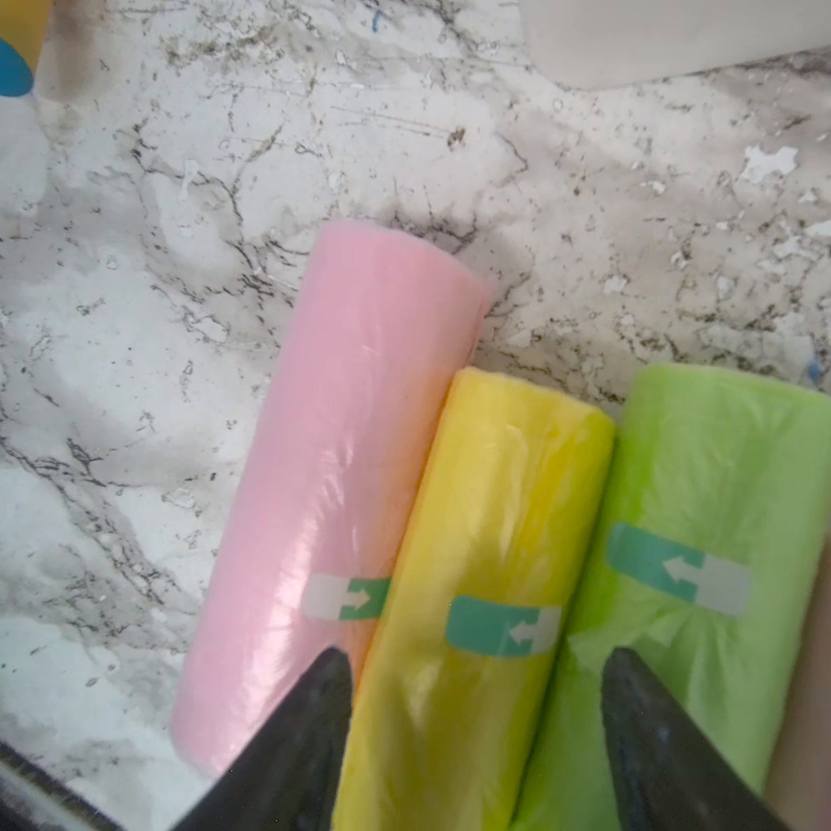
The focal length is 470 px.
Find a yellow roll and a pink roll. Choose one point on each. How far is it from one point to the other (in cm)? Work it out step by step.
Yellow roll: at (487, 503), depth: about 10.2 cm
Pink roll: at (344, 430), depth: about 11.5 cm
Difference across the image: about 3.7 cm
Depth difference = 11.5 - 10.2 = 1.3 cm
Total distance = sqrt(difference across the image^2 + depth difference^2) = sqrt(3.7^2 + 1.3^2) = 3.9 cm
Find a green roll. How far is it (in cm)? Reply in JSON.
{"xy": [716, 467], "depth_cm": 9.8}
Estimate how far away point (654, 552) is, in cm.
10.0
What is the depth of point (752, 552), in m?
0.09
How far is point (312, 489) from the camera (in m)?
0.11
